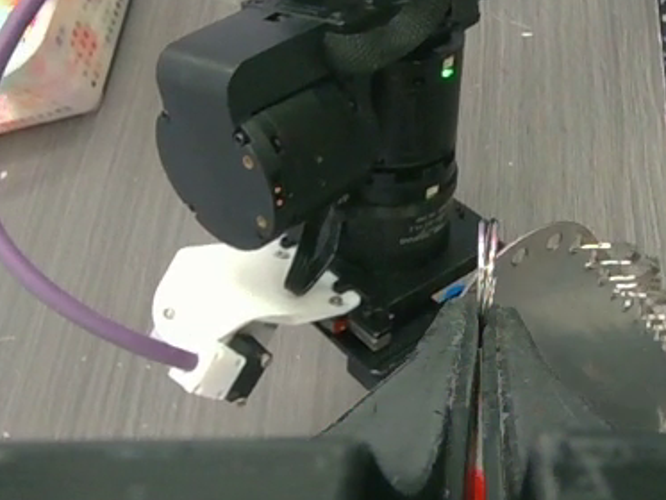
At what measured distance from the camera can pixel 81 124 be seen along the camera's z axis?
29.62 inches

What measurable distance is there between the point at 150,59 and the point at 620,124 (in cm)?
45.2

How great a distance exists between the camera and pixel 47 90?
70.5 centimetres

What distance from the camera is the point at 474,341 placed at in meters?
0.118

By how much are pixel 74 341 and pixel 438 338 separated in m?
0.554

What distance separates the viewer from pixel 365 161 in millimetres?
269

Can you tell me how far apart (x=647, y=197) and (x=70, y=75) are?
498mm

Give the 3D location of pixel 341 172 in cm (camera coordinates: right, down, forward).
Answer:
(0.4, -2.6, 26.2)

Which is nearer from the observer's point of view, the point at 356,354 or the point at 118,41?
the point at 356,354

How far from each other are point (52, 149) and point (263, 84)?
0.565 meters

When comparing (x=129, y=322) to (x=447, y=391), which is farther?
(x=129, y=322)

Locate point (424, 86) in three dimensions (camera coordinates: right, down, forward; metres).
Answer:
(0.034, -0.060, 0.282)

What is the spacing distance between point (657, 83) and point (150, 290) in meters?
0.397

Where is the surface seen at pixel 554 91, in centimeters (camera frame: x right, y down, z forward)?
(15.3, -11.0, 51.4)

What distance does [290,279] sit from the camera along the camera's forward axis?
30.6 centimetres

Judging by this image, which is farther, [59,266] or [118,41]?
[118,41]

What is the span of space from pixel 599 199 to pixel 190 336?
0.270m

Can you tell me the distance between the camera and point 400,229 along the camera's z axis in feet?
1.040

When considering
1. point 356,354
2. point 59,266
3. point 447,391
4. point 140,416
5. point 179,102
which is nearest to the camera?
point 447,391

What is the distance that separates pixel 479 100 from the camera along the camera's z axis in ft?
1.783

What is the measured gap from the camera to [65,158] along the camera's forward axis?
29.13 inches

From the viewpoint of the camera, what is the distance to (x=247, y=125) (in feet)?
0.771

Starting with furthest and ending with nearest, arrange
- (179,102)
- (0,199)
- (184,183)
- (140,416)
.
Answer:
(0,199) > (140,416) > (184,183) > (179,102)
